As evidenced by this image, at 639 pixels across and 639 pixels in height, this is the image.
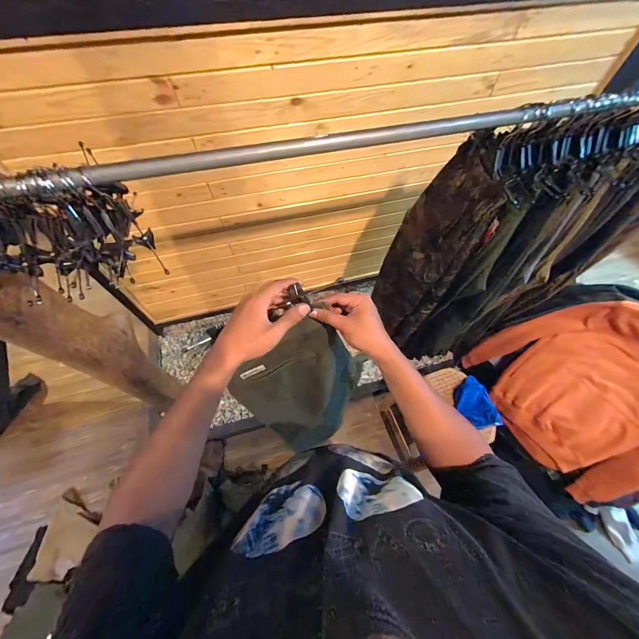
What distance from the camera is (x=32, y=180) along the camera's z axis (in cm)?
43.8

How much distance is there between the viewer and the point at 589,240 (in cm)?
91.5

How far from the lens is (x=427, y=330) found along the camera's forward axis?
1.150m

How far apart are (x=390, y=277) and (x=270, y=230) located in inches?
21.22

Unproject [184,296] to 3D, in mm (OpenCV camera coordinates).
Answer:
(-645, -108, 1359)

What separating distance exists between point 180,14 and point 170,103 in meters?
0.186

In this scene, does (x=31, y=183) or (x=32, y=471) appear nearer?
(x=31, y=183)

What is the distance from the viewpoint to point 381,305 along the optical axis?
119.1 centimetres

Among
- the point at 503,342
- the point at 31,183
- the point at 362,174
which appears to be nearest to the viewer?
the point at 31,183

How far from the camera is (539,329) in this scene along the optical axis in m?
1.203

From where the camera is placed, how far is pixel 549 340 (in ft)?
3.710

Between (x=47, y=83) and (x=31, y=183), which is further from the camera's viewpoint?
(x=47, y=83)

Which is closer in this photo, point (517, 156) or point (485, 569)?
point (485, 569)

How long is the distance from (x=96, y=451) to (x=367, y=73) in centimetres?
211.8

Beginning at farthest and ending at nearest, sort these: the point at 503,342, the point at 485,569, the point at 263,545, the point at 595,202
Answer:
the point at 503,342
the point at 595,202
the point at 263,545
the point at 485,569

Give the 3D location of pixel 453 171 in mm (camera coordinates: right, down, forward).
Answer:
(365, -404, 774)

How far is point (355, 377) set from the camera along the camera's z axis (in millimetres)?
816

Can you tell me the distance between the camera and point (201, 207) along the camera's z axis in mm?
1016

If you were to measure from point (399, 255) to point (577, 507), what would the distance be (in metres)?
1.380

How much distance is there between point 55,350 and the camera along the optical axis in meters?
0.722

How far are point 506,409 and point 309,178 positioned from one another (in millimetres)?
1213

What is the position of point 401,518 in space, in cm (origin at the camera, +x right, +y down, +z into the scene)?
(8.4, 20.3, 29.1)

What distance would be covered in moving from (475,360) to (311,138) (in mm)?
1191
